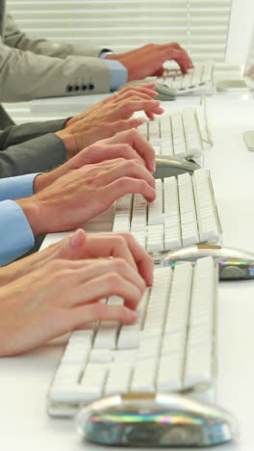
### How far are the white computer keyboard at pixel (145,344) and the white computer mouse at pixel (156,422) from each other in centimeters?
11.7 centimeters

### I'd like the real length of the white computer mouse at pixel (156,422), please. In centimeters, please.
12.0 centimeters

